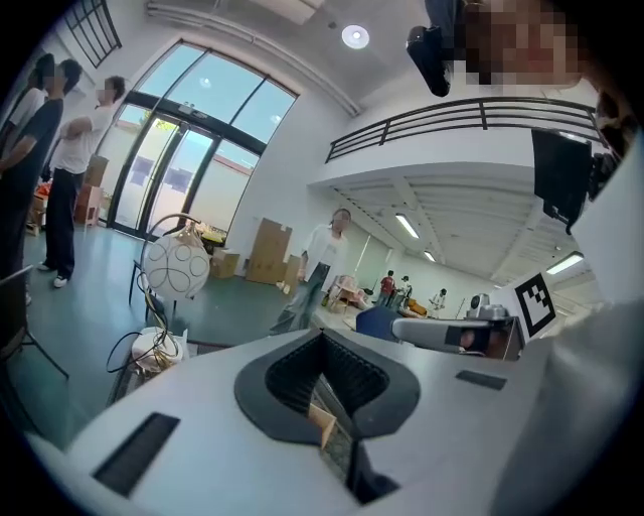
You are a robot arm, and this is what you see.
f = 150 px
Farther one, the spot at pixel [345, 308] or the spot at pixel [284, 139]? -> The spot at pixel [345, 308].
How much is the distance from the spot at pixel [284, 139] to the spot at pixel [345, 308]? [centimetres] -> Approx. 425 centimetres.
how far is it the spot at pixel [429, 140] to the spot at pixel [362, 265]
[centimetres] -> Approx. 418 centimetres.
